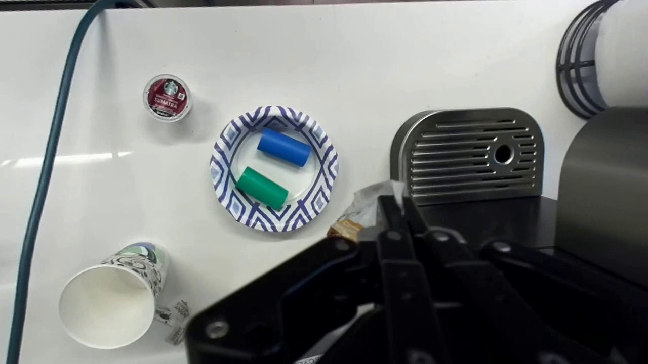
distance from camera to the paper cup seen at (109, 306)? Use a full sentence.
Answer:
The camera is separated from the paper cup seen at (109, 306) by 41.2 cm.
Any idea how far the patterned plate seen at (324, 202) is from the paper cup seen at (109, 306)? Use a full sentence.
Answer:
The distance of the patterned plate seen at (324, 202) from the paper cup seen at (109, 306) is about 26.8 cm.
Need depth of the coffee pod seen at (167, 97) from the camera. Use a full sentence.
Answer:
Relative to the camera, the coffee pod seen at (167, 97) sits at a depth of 39.9 cm.
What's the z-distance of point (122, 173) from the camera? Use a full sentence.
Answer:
From where the picture was taken, point (122, 173) is about 44.7 cm away.
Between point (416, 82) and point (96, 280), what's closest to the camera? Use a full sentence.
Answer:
Comparing point (416, 82) and point (96, 280), the smaller distance from the camera belongs to point (96, 280).
